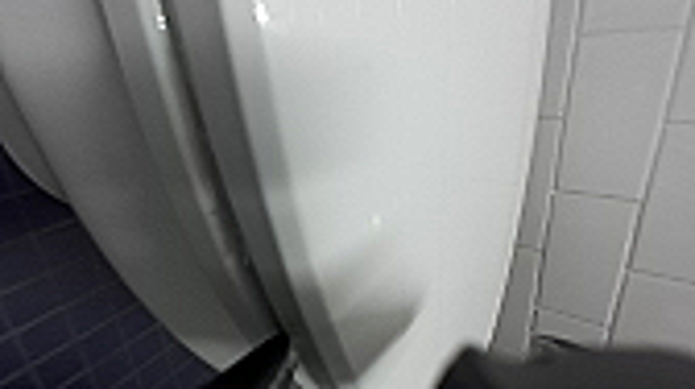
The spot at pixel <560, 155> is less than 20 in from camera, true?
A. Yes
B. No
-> A
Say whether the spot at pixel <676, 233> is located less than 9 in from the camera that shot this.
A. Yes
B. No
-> B
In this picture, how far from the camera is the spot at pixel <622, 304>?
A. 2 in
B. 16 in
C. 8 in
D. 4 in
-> B
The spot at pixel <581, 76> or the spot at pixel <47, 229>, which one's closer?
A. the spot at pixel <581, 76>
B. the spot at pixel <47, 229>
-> A
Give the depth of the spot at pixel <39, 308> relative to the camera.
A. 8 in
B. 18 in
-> B
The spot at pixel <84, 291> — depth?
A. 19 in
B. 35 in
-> A
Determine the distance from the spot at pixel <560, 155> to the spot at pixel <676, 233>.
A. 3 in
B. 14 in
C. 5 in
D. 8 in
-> C
